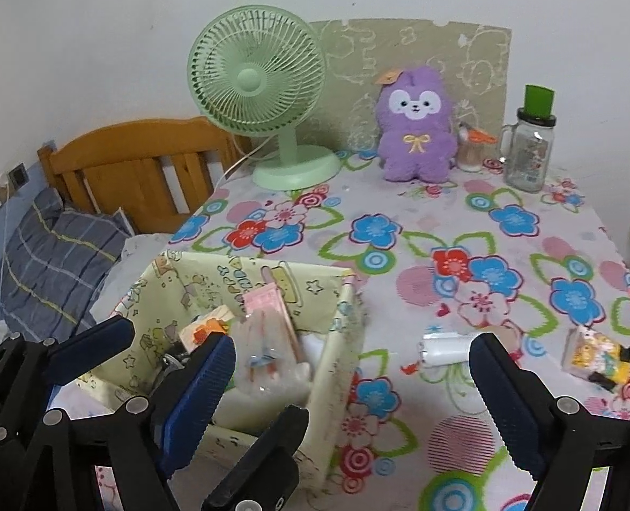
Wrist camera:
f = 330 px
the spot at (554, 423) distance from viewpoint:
2.3 in
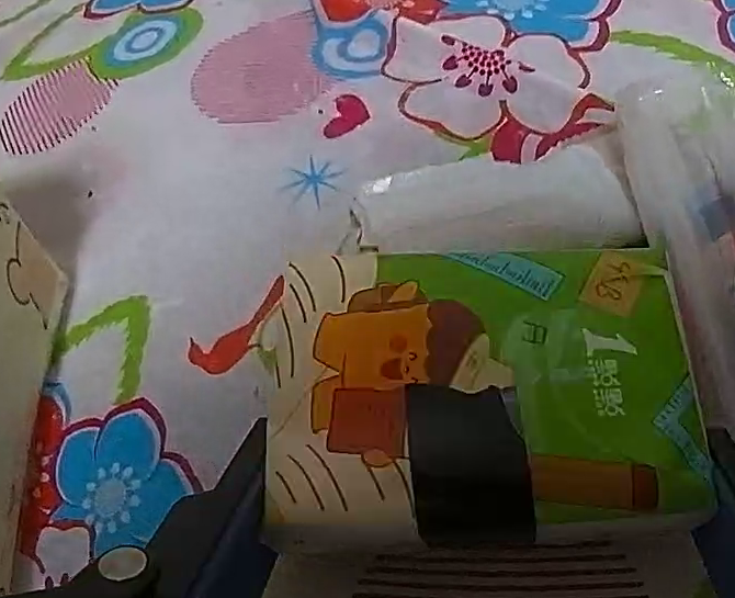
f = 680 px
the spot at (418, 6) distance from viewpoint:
9.1 in
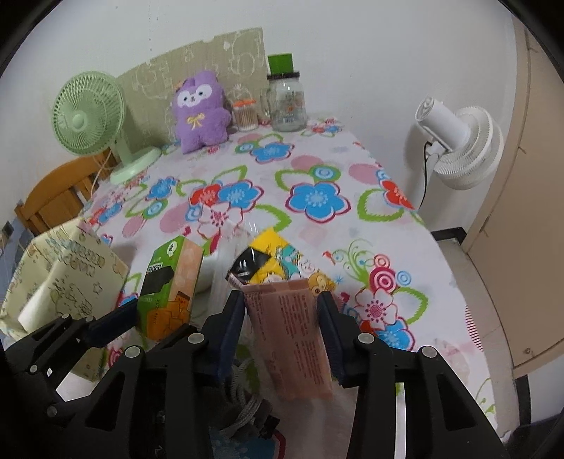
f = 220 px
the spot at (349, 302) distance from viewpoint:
6.9 in
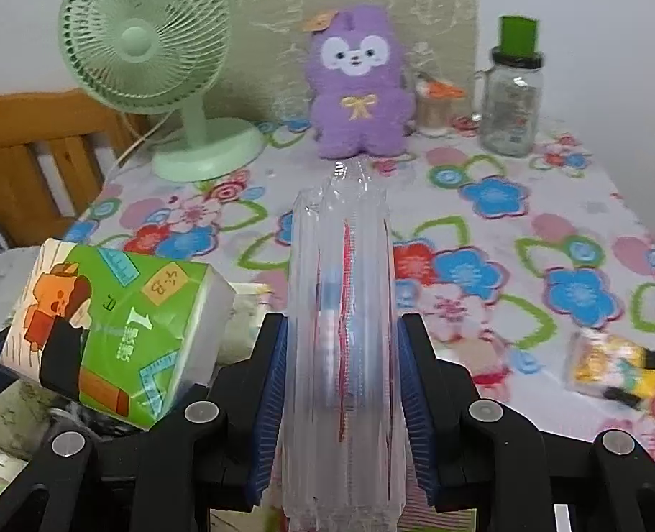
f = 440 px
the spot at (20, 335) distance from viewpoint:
4.8 in
